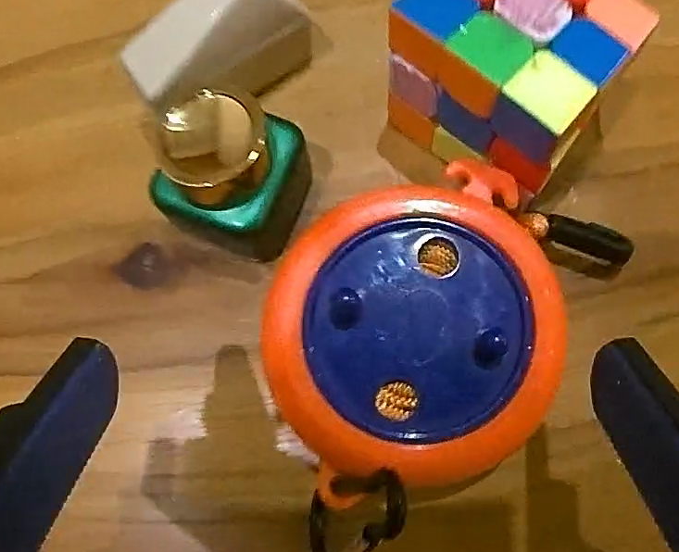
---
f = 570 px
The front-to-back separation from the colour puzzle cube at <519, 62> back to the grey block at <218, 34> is 28 mm.
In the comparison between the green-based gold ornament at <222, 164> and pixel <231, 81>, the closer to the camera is the green-based gold ornament at <222, 164>.
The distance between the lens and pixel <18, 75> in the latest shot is 203 mm.
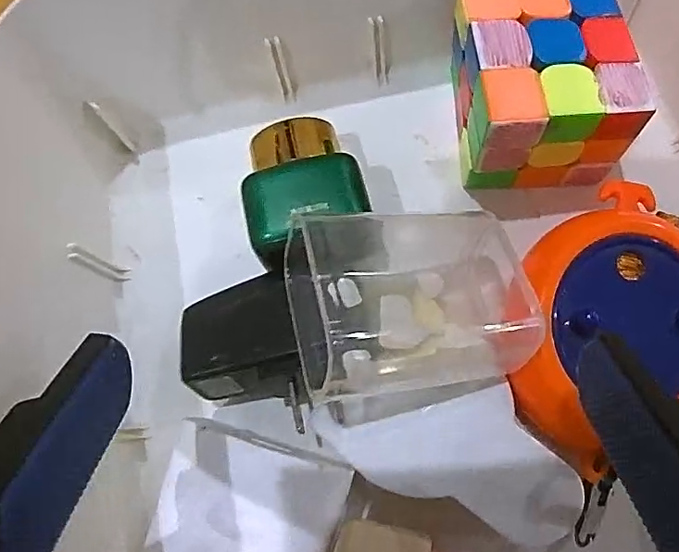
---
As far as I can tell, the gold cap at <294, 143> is 178 mm from the camera.
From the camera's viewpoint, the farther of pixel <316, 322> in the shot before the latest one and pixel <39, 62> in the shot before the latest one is pixel <39, 62> in the shot before the latest one.
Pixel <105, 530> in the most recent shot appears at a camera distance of 151 mm.
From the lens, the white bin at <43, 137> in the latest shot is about 166 mm away.
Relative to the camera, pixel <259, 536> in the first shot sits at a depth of 157 mm.
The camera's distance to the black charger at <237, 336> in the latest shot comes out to 174 mm.
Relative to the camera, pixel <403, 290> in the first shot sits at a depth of 136 mm.
